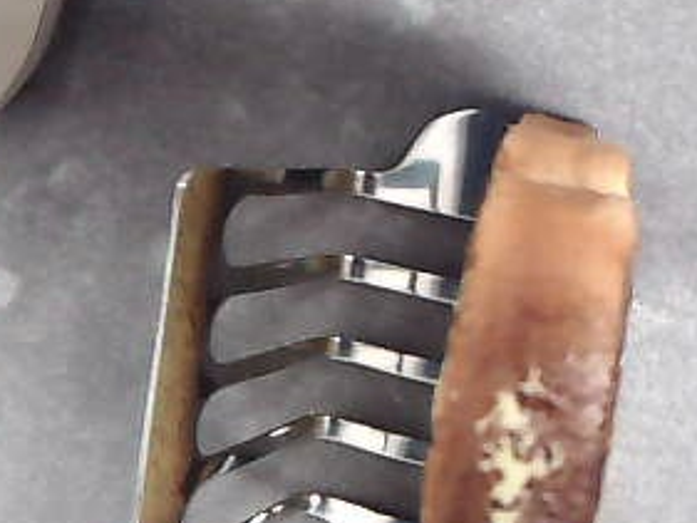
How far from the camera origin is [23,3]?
244 mm

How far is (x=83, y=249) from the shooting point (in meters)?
0.28

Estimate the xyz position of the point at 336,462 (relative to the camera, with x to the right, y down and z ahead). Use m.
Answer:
(-0.003, 0.047, 0.265)

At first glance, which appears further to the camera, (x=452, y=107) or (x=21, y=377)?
(x=21, y=377)

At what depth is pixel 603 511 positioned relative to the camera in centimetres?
24.6

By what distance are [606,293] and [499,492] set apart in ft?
0.07

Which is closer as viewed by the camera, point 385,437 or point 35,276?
point 385,437

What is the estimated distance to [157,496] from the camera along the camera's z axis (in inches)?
8.30

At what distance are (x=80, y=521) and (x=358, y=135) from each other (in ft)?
0.40

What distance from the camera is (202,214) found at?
212mm

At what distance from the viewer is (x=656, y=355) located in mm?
238

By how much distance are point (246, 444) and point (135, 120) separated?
0.08 meters

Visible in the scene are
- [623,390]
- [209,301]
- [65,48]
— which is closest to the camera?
[209,301]

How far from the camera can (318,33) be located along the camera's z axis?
0.26m

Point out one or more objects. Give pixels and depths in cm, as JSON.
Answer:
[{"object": "bread", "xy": [534, 350], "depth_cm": 9.7}]

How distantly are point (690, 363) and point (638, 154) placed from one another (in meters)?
0.05

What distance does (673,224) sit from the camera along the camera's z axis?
23.4 centimetres

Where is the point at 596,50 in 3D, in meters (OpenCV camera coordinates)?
(0.052, -0.045, 0.236)
